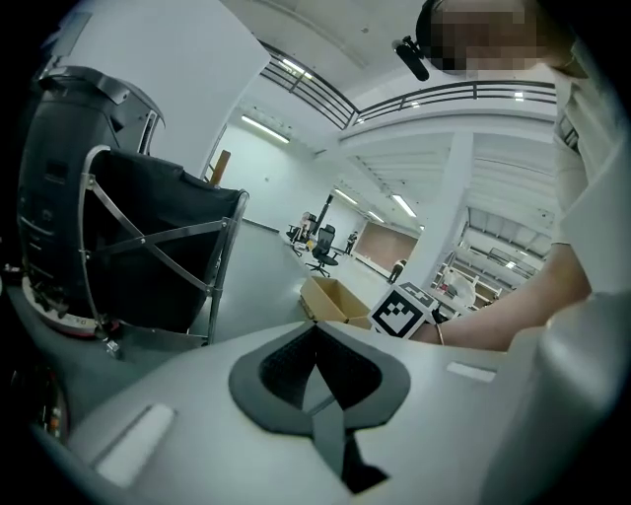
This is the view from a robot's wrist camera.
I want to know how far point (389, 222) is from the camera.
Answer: 489 cm.
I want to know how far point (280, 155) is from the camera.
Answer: 341 cm.
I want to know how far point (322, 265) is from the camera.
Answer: 347 cm.
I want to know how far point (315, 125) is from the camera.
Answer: 246 cm.
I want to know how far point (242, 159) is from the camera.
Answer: 305 cm.
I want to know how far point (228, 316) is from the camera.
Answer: 88 cm.
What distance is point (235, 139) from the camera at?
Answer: 279 cm.
